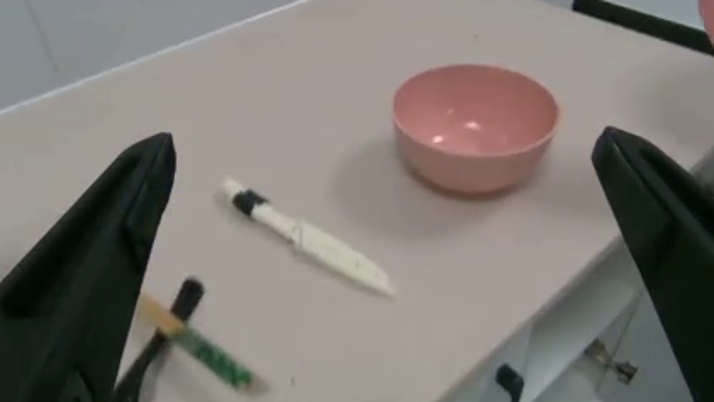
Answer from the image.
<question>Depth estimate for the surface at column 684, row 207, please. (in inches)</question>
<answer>4.0 inches or so.</answer>
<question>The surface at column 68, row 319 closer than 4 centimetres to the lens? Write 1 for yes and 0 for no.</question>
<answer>0</answer>
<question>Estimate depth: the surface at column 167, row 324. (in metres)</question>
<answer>It's about 0.385 metres away.</answer>
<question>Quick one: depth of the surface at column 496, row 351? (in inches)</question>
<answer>Around 15.0 inches.</answer>
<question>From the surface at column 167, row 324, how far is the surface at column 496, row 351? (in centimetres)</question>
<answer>About 22.7 centimetres, straight-line.</answer>
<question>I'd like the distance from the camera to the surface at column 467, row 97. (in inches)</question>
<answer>Its depth is about 21.8 inches.</answer>
